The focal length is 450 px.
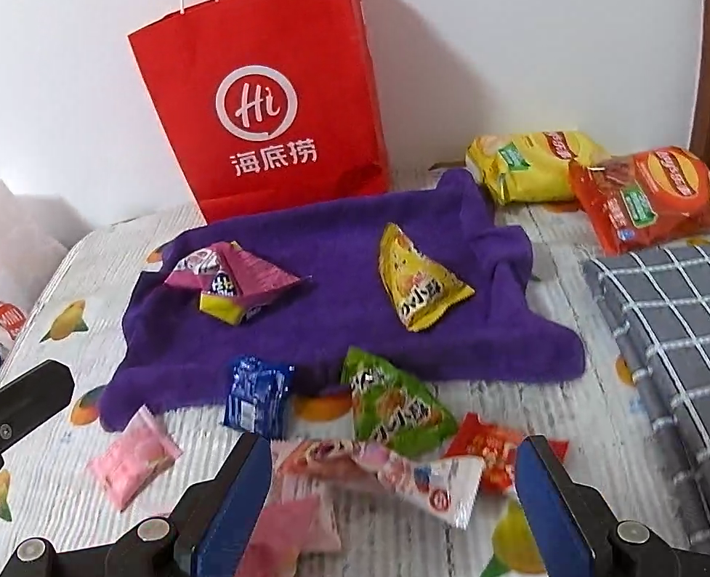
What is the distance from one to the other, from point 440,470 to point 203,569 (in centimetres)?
18.3

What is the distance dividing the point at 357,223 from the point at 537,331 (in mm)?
234

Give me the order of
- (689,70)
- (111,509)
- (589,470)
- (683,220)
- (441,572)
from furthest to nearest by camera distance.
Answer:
(689,70) > (683,220) > (111,509) > (589,470) > (441,572)

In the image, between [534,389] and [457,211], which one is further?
[457,211]

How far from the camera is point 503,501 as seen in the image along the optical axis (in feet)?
0.79

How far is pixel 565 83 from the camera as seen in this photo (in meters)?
0.49

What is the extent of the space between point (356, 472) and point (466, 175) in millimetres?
325

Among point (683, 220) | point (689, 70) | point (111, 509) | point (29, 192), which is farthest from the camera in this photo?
point (29, 192)

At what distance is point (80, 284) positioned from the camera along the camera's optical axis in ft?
1.74

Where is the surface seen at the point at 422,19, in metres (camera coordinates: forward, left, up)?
(0.455, -0.072, 0.321)

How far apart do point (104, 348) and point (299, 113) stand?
0.32 meters

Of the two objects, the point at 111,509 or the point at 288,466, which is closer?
the point at 288,466

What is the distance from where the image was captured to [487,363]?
301mm

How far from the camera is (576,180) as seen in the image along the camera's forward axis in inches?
16.40

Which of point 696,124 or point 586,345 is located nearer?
point 586,345

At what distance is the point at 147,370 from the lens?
13.17 inches

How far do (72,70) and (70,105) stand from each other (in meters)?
0.06

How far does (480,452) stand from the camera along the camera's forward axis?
252mm

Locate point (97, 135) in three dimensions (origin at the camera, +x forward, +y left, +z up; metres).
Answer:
(0.552, 0.381, 0.231)

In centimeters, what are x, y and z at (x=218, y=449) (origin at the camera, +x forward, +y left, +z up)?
(31.0, 10.5, -11.9)

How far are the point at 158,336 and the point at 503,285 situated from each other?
0.30 m

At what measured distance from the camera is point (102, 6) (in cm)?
42.7

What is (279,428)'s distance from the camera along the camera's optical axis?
0.30 m
